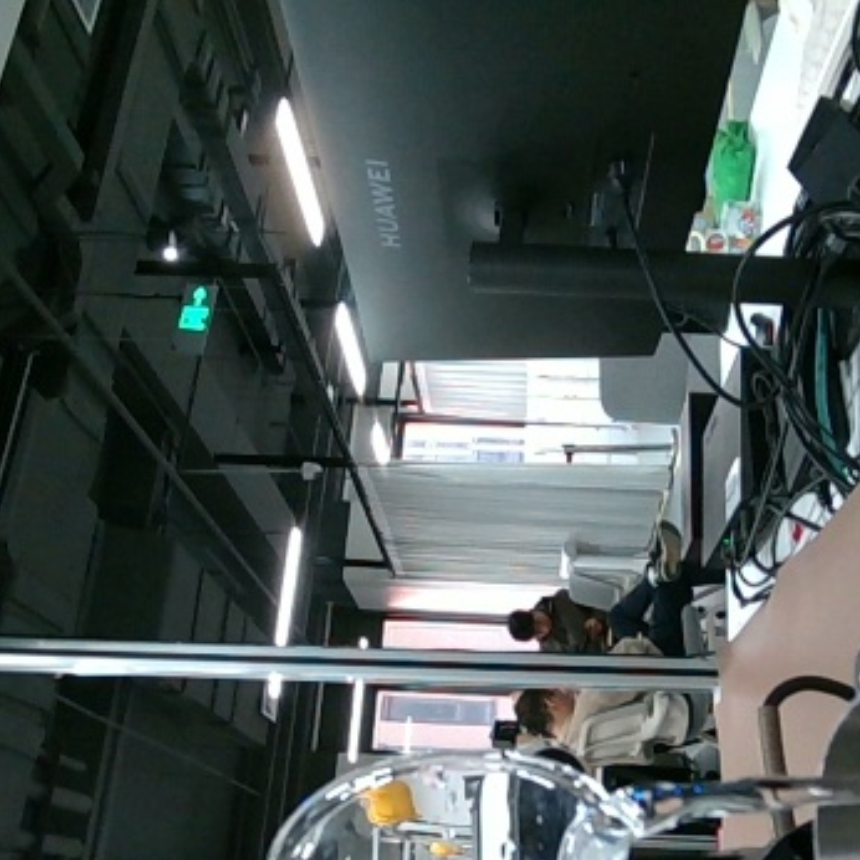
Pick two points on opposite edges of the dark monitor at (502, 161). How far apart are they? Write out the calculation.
Real size ≈ 31.1 cm
Endpoints: (321, 161), (707, 161)
Size in pixels = 707 − 321 = 386 px
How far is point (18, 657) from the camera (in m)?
1.277
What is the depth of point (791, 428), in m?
0.902
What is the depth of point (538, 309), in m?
0.951
